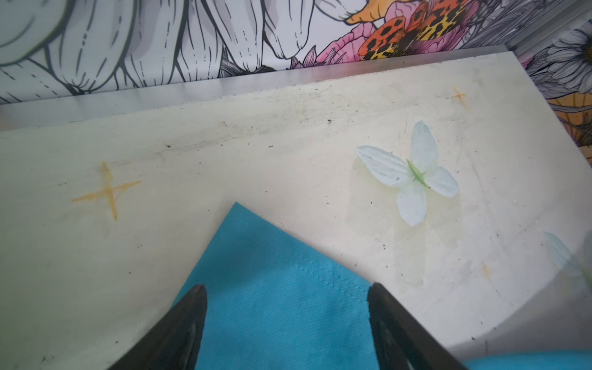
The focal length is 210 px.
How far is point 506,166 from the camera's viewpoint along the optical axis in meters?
0.26

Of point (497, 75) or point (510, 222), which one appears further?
point (497, 75)

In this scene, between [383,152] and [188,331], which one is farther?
[383,152]

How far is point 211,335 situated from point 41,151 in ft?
0.48

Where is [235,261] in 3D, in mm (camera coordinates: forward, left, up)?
(136, 40, -47)

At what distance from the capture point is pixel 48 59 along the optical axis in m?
0.12

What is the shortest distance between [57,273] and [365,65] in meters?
0.32

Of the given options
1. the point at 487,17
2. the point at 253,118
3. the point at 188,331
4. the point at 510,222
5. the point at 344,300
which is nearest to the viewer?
the point at 188,331

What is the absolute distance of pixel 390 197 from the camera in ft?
0.64

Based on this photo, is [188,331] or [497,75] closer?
[188,331]

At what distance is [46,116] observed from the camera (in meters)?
0.14

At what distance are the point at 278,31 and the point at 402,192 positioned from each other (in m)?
0.18

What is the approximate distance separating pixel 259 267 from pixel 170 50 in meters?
0.16

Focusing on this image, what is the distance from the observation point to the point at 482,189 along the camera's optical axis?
0.24m

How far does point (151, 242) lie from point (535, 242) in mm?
370

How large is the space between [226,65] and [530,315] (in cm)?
35.9

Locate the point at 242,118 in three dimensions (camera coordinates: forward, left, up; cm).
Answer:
(16.9, 4.4, 5.2)

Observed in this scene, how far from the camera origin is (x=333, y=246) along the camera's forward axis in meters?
0.16

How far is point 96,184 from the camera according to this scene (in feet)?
0.41

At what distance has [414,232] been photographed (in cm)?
19.3

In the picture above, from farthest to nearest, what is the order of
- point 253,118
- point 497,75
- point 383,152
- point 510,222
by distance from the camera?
point 497,75 > point 510,222 > point 383,152 > point 253,118

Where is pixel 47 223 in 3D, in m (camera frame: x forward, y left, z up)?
(0.114, 0.141, -0.020)

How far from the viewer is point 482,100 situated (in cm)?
29.0
